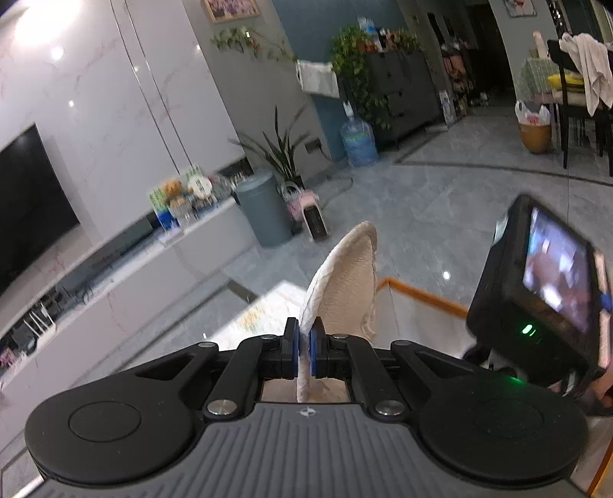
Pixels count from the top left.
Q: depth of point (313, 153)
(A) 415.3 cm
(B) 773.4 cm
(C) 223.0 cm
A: C
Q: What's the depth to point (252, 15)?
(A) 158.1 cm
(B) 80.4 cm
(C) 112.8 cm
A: A
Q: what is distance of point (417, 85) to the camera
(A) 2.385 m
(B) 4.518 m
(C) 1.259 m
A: A
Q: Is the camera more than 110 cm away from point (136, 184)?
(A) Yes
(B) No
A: A
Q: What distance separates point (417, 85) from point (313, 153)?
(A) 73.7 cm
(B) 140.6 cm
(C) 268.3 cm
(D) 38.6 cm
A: B
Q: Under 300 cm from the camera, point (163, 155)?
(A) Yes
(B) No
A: A
